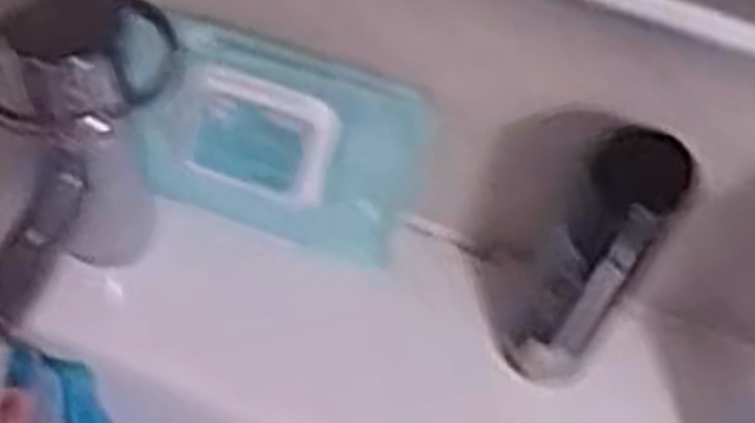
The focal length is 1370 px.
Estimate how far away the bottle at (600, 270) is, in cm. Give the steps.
Endpoints: (667, 133), (516, 371)
True span ≈ 13.0 cm
Span in the image = √((667 − 516)² + (371 − 133)²) = 282 px
Depth = focal length × true span / span in the image = 1370 × 13.0 / 282 = 63.2 cm
